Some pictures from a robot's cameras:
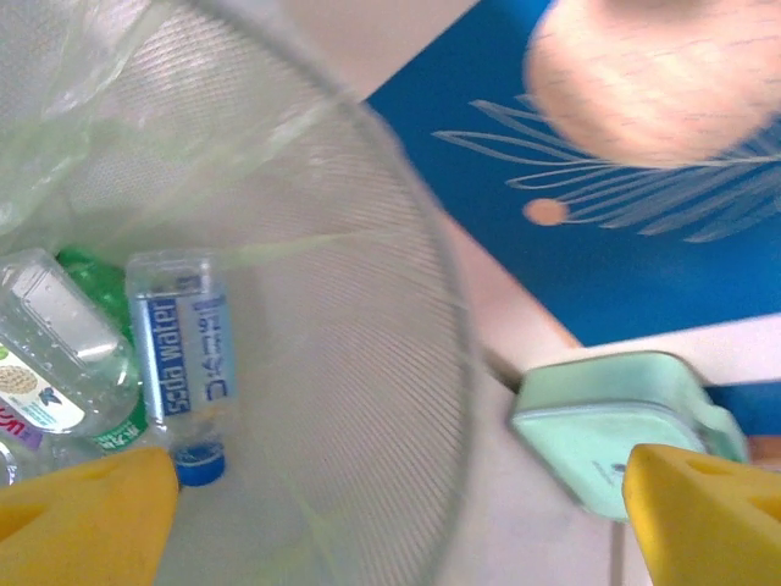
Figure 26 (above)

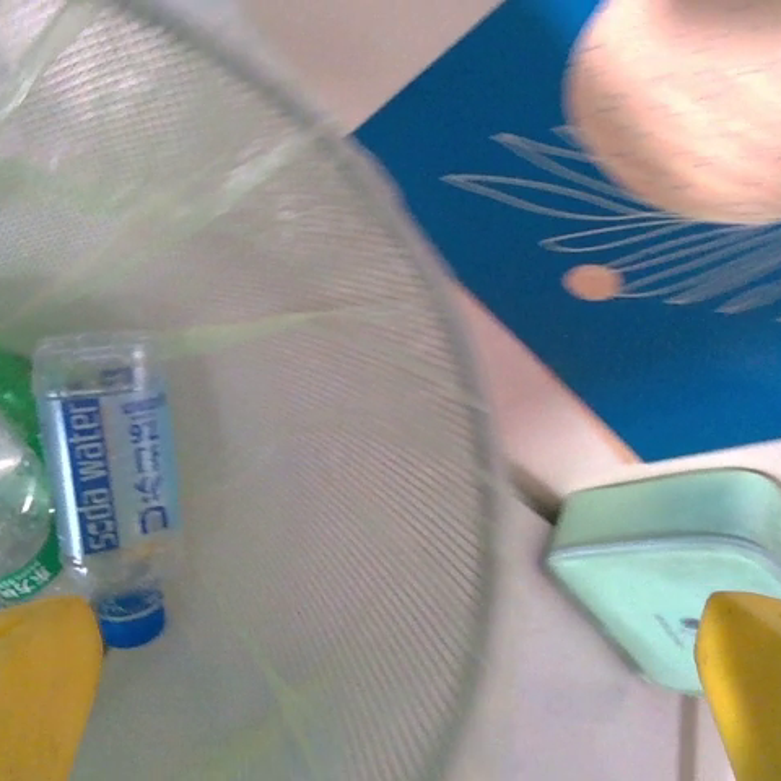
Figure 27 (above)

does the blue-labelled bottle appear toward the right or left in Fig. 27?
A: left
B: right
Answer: A
